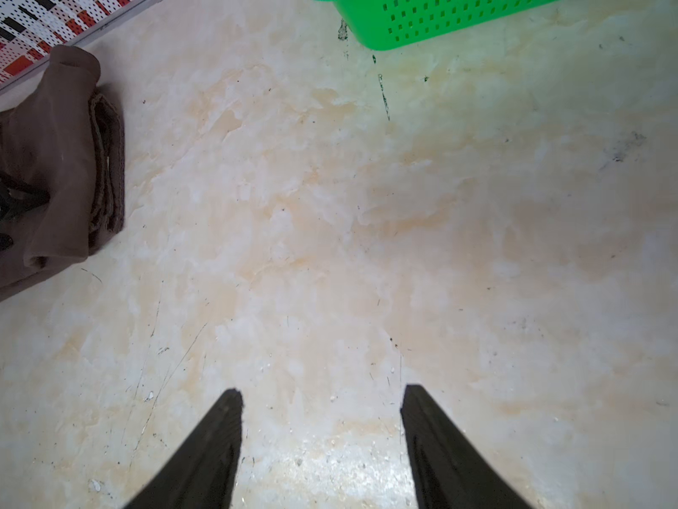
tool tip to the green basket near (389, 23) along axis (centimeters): 20
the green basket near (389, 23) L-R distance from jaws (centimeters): right: 5
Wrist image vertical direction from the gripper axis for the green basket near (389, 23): up
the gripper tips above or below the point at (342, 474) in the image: above
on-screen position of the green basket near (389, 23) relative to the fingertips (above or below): above
